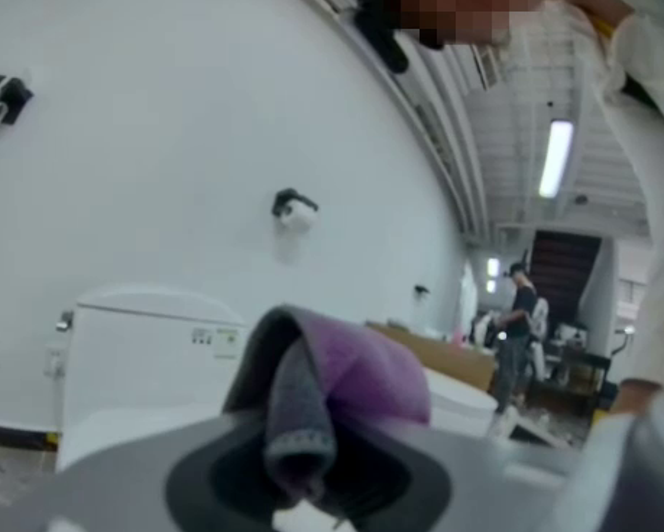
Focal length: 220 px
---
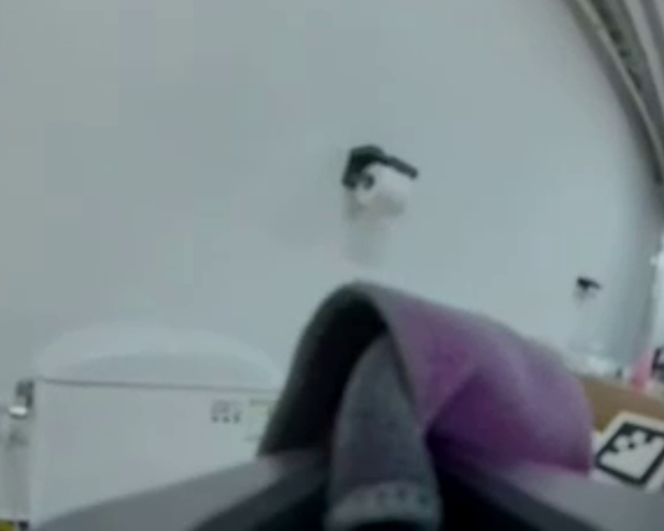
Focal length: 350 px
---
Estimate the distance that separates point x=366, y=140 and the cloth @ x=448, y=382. 872 millimetres.
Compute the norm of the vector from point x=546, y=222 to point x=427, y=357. 1687 millimetres.
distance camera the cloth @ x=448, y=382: 92 millimetres.
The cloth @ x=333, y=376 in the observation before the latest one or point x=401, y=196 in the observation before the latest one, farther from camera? Point x=401, y=196 in the observation before the latest one.
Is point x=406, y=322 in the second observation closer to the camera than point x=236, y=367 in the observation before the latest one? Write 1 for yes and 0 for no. 1
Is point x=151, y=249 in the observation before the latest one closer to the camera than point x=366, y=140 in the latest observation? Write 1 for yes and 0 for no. 1
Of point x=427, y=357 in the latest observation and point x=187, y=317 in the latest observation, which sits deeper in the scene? Point x=187, y=317 in the latest observation.
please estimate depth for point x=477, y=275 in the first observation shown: 4505 millimetres.
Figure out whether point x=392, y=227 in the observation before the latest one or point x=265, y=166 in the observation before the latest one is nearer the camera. Point x=265, y=166 in the observation before the latest one.
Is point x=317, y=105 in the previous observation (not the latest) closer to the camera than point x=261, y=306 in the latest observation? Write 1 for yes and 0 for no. 0
